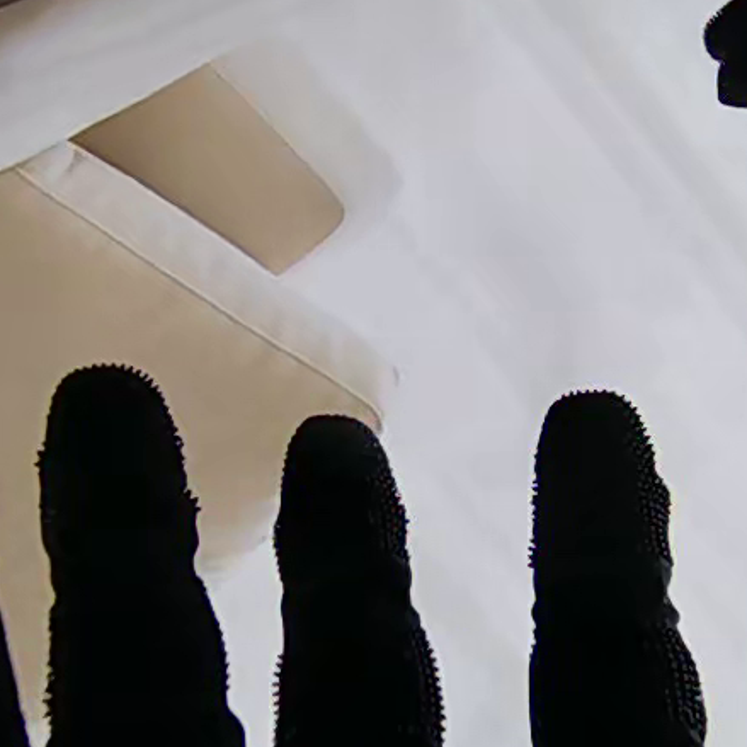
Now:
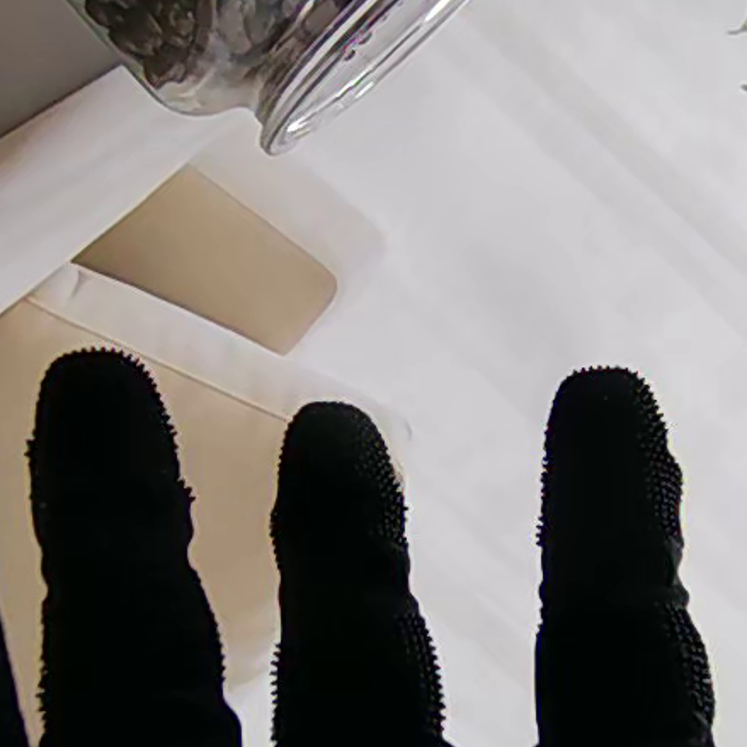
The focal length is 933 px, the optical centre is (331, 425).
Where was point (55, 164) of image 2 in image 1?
[69, 39]
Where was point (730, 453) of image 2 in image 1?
[720, 461]
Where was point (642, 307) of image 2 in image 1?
[653, 299]
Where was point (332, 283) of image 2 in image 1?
[340, 211]
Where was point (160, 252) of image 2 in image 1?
[165, 150]
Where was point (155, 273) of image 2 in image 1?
[156, 170]
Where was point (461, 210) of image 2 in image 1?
[484, 166]
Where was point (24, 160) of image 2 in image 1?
[37, 29]
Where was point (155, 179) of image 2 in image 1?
[172, 75]
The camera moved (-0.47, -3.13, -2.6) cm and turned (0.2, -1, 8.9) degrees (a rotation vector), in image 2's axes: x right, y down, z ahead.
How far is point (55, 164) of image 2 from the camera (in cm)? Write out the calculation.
Match in image 1: (69, 39)
Lens distortion: small
Corrected for the turn = (69, 39) rotated by (-0.2, 1, -8.9) degrees = (31, 88)
Disparity in y = 88 - 164 = -76 px
Pixels from centre = 88 - 425 = -337 px
Depth = (focal length * move down - pixels from centre * move ahead) / disparity = (933 * (-3.13) - (-337) * (-2.6)) / (-76) = (-2920.29 - 876.2) / (-76) = -3796.49 / (-76) = 50.0 cm
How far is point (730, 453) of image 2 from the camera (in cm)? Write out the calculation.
Match in image 1: (720, 461)
Lens distortion: small
Corrected for the turn = (720, 461) rotated by (-0.2, 1, -8.9) degrees = (740, 402)
Disparity in y = 402 - 453 = -51 px
Pixels from centre = 402 - 425 = -23 px
Depth = (focal length * move down - pixels from centre * move ahead) / disparity = (933 * (-3.13) - (-23) * (-2.6)) / (-51) = (-2920.29 - 59.8) / (-51) = -2980.09 / (-51) = 58.4 cm
